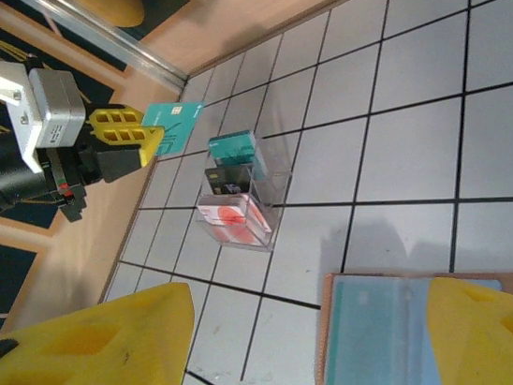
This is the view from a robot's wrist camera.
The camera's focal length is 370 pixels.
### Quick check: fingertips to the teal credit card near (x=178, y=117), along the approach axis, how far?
259mm

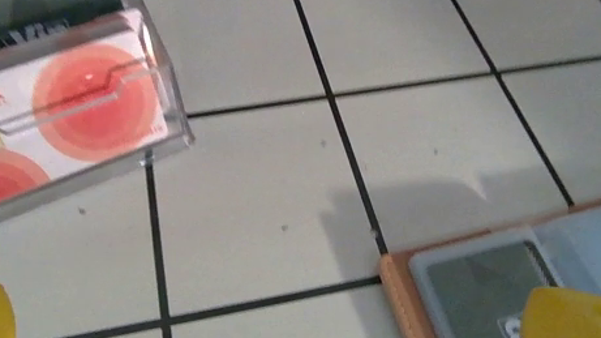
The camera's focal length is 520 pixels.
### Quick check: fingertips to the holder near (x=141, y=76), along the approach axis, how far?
144mm

